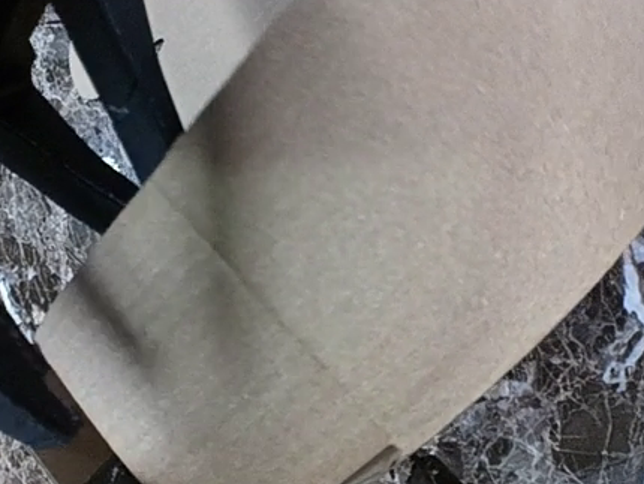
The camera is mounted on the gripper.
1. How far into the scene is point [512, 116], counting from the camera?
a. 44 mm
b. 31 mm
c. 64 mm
c
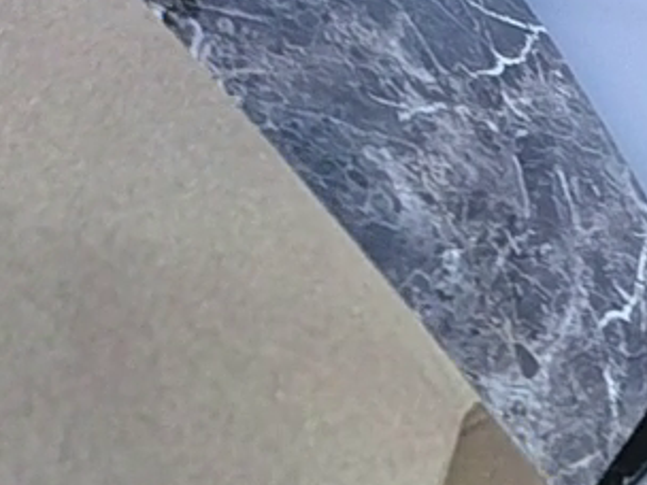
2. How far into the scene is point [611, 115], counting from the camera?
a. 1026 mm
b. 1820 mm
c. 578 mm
c
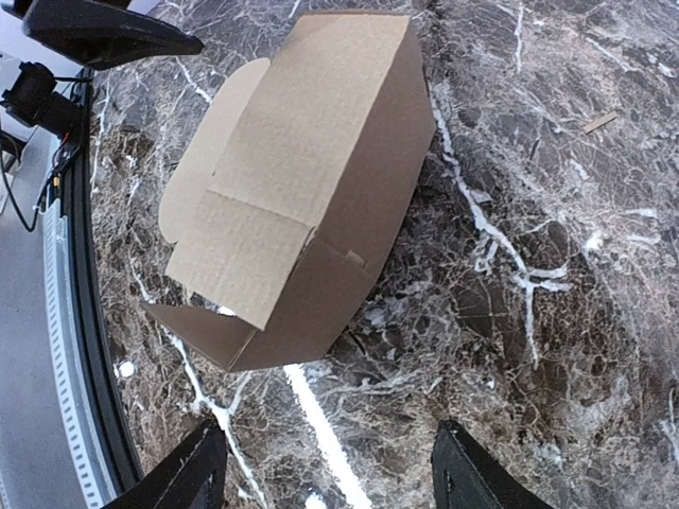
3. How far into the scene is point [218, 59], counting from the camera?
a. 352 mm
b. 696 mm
a
